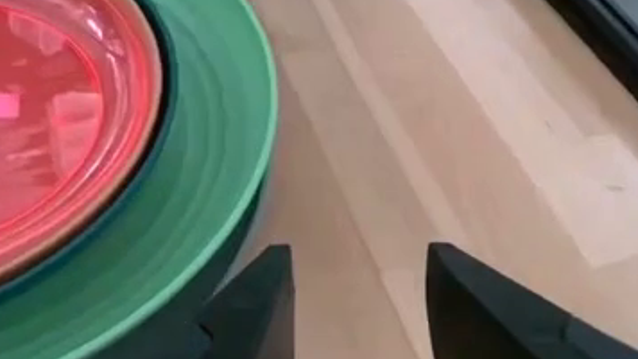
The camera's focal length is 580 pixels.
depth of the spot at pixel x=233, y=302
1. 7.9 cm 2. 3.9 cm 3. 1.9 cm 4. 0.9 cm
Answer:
1
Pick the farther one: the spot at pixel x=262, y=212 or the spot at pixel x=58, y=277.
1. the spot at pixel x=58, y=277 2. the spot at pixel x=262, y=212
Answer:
2
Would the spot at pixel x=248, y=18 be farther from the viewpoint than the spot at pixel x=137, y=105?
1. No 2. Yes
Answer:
2
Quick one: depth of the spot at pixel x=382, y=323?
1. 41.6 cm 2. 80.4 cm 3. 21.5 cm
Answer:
3
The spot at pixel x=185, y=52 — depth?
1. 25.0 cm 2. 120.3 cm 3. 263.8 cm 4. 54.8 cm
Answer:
1
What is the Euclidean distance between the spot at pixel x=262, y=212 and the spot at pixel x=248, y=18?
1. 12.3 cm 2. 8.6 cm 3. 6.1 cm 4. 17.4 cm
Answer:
2
